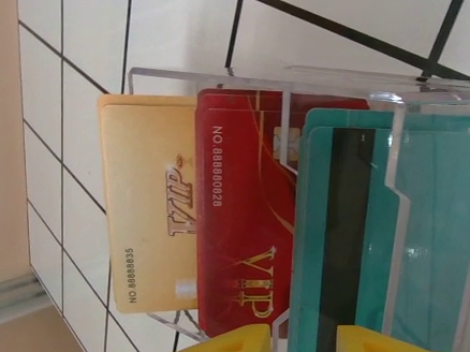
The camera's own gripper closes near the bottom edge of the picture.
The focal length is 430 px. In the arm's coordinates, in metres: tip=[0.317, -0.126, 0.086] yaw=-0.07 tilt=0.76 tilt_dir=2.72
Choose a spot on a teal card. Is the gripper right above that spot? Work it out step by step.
Teal card: pixel (428, 221)
Going straight down, the gripper lands at: (408, 276)
Gap right in the picture ≈ 0.004 m
Gap up in the picture ≈ 0.017 m
Picture right, in the arm's axes = (cos(yaw), sin(yaw)) = (cos(-0.07), sin(-0.07)) = (0.998, -0.070)
Picture up, in the arm's axes = (-sin(yaw), cos(yaw)) = (0.070, 0.998)
Move = gap right × picture right + gap up × picture up = 0.004 × (0.998, -0.070) + 0.017 × (0.070, 0.998) = (0.005, 0.017) m
Goal = tip + move = (0.317, -0.126) + (0.005, 0.017) = (0.322, -0.109) m
Distance to move = √(0.005² + 0.017²) = 0.018 m
Lined up (within 0.02 m)? 0.018 < 0.02, so yes
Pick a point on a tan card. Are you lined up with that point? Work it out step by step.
Tan card: pixel (150, 199)
Going straight down, the gripper lands at: (408, 276)
Gap right in the picture ≈ -0.083 m
Gap up in the picture ≈ 0.017 m
Picture right, in the arm's axes = (cos(yaw), sin(yaw)) = (cos(-0.07), sin(-0.07)) = (0.998, -0.070)
Picture up, in the arm's axes = (-sin(yaw), cos(yaw)) = (0.070, 0.998)
Move = gap right × picture right + gap up × picture up = -0.083 × (0.998, -0.070) + 0.017 × (0.070, 0.998) = (-0.082, 0.023) m
Goal = tip + move = (0.317, -0.126) + (-0.082, 0.023) = (0.235, -0.103) m
Distance to move = √((-0.082)² + 0.023²) = 0.085 m
Lined up (within 0.02 m)? 0.085 ≥ 0.02, so no
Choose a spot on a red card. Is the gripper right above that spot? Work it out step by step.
Red card: pixel (240, 199)
Going straight down, the gripper lands at: (408, 276)
Gap right in the picture ≈ -0.048 m
Gap up in the picture ≈ 0.021 m
Picture right, in the arm's axes = (cos(yaw), sin(yaw)) = (cos(-0.07), sin(-0.07)) = (0.998, -0.070)
Picture up, in the arm's axes = (-sin(yaw), cos(yaw)) = (0.070, 0.998)
Move = gap right × picture right + gap up × picture up = -0.048 × (0.998, -0.070) + 0.021 × (0.070, 0.998) = (-0.046, 0.024) m
Goal = tip + move = (0.317, -0.126) + (-0.046, 0.024) = (0.271, -0.102) m
Distance to move = √((-0.046)² + 0.024²) = 0.052 m
Lined up (within 0.02 m)? 0.052 ≥ 0.02, so no
